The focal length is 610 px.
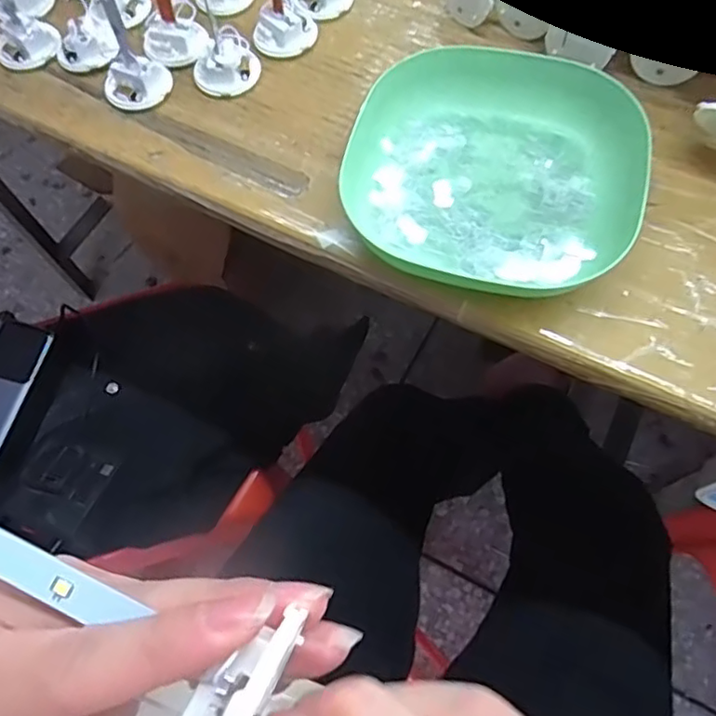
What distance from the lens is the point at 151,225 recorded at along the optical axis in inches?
45.46

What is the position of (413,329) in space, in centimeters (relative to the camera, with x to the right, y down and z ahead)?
(10.5, -5.4, 115.4)

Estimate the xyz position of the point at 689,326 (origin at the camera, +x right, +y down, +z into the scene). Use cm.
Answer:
(15.5, -1.5, 28.4)

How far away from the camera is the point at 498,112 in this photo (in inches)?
13.37

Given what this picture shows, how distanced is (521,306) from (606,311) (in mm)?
40

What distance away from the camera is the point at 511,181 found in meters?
0.321

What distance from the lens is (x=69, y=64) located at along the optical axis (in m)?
0.372

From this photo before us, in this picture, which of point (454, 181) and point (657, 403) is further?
point (454, 181)

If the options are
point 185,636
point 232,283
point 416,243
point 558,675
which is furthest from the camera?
point 232,283

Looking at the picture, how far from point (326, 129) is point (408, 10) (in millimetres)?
110

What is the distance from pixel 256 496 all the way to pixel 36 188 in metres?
1.137

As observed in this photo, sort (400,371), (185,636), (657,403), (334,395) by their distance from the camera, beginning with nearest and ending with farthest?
(185,636) → (657,403) → (334,395) → (400,371)

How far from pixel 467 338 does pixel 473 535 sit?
32.4 cm

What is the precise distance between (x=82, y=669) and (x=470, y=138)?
11.93 inches

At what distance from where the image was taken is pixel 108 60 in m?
0.364

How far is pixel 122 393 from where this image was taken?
0.579 metres

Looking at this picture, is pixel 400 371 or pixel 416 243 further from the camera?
pixel 400 371

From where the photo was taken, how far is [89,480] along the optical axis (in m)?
0.499

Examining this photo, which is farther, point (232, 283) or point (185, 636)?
point (232, 283)

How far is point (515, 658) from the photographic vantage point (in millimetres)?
489

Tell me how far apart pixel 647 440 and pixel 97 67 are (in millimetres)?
1026

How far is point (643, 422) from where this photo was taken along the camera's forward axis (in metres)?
1.092

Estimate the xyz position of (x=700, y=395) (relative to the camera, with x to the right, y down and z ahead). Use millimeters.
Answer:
(153, 17, 272)
